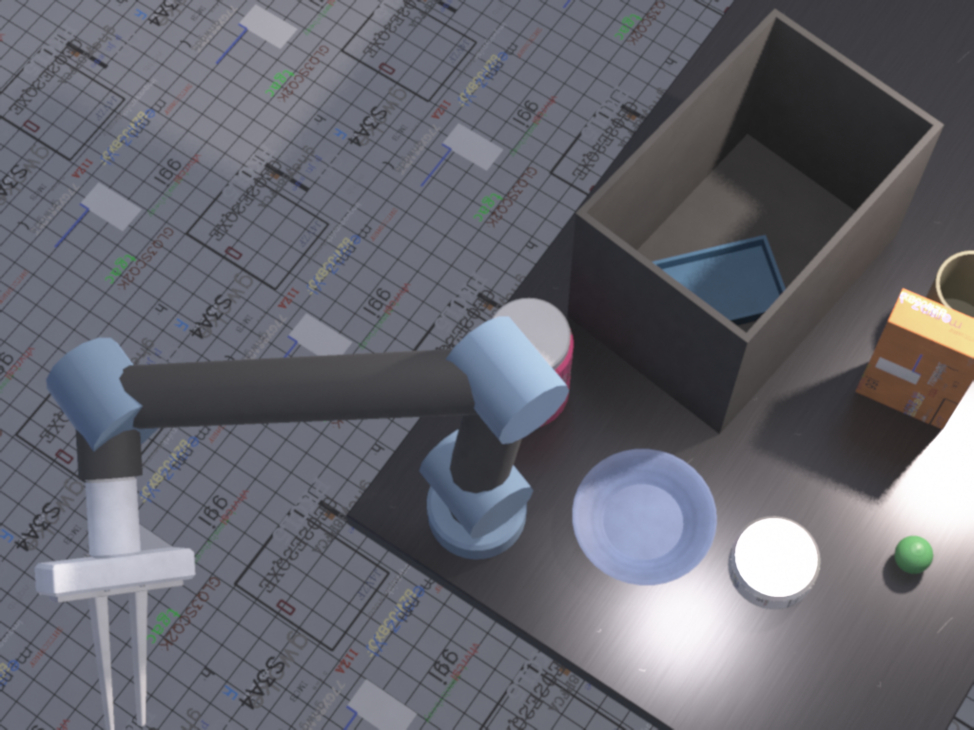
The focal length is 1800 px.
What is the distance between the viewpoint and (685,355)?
171.7cm

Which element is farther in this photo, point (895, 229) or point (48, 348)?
point (48, 348)

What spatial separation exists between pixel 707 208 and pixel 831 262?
24.7 cm

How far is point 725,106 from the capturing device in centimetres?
180.3

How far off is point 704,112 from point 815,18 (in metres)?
0.32

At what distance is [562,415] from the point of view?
1.81 meters

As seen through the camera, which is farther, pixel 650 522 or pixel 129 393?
pixel 650 522

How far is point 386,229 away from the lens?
8.811 feet

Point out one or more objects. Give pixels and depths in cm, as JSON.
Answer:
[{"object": "plate", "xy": [644, 517], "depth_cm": 176.2}, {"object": "ball", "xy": [913, 554], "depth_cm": 171.3}]

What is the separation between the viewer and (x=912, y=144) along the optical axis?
1738mm

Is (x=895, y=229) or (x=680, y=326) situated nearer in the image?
(x=680, y=326)

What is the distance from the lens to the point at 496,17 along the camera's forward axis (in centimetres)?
283.9

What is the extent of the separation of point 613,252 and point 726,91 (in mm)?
231

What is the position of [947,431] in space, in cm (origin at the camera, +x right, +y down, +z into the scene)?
(46.2, 6.6, 180.2)

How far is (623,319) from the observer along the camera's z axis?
1.76m

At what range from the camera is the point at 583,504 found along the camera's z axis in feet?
5.76

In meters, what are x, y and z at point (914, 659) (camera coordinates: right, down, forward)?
(0.406, 0.280, 1.708)

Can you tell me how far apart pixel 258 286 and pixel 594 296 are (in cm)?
98.8
